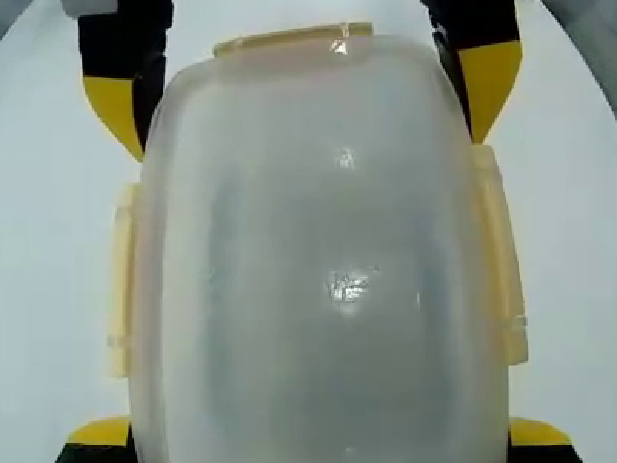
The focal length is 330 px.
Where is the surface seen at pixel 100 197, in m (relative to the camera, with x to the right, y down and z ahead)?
(-0.143, -0.027, 0.192)

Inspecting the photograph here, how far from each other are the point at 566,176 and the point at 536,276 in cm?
7.2

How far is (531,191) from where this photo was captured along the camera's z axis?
150 millimetres

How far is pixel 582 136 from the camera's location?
0.157 meters

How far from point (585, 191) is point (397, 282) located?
0.160 m

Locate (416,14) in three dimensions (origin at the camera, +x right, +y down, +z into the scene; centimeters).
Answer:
(7.9, -17.3, 20.4)

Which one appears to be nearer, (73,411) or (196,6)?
(73,411)

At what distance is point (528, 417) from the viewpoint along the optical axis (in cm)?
11.5

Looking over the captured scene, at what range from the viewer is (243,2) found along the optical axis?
0.237 m

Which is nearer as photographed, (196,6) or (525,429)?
(525,429)

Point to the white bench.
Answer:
(20, 266)

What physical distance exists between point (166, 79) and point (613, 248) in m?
0.328

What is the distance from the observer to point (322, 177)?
0.335 feet

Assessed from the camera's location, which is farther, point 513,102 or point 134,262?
point 513,102

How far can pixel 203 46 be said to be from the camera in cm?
22.2

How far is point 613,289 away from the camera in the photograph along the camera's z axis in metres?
0.125

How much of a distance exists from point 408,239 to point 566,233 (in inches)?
4.88

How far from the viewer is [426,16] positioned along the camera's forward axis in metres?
0.203
